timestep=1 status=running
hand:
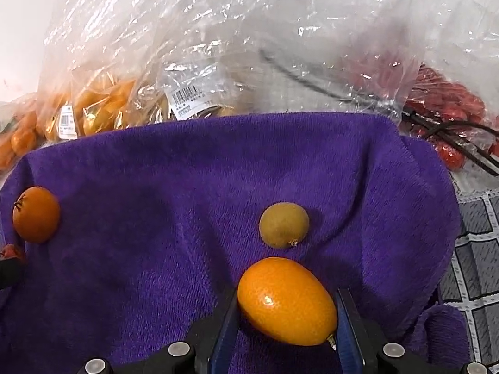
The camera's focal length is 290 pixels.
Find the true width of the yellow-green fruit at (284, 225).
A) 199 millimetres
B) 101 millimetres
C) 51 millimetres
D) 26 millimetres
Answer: D
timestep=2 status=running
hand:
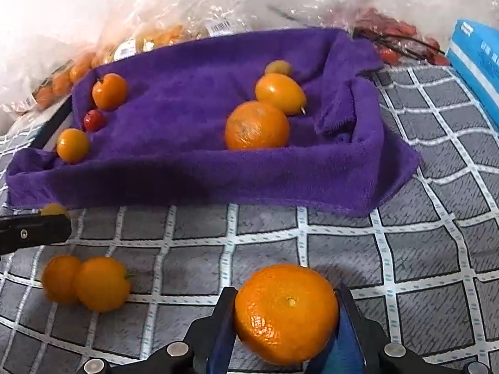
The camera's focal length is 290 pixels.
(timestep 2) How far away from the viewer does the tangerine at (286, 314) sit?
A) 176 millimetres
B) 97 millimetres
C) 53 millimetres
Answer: B
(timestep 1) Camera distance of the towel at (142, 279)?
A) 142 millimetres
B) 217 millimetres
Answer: A
